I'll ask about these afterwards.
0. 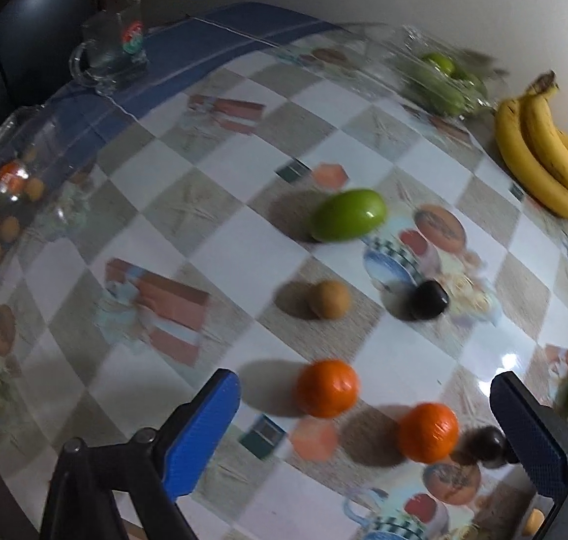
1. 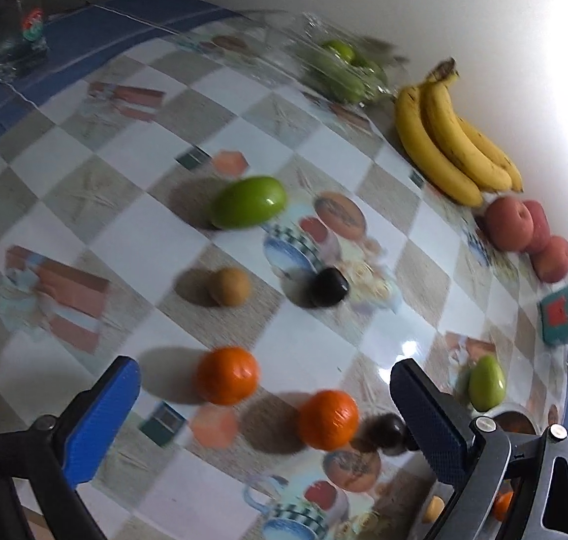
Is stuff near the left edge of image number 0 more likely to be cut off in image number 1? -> Yes
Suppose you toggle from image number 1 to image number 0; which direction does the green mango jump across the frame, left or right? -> Right
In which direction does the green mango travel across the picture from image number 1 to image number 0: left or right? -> Right
